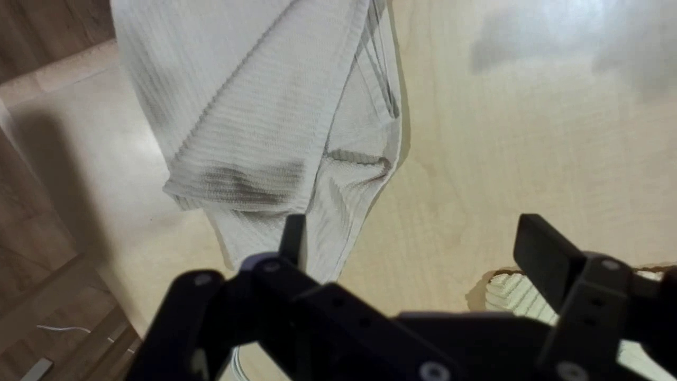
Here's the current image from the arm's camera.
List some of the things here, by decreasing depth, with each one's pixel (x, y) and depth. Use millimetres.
1. cream textured fabric: [515, 293], 377 mm
2. white ribbed cloth: [259, 113], 330 mm

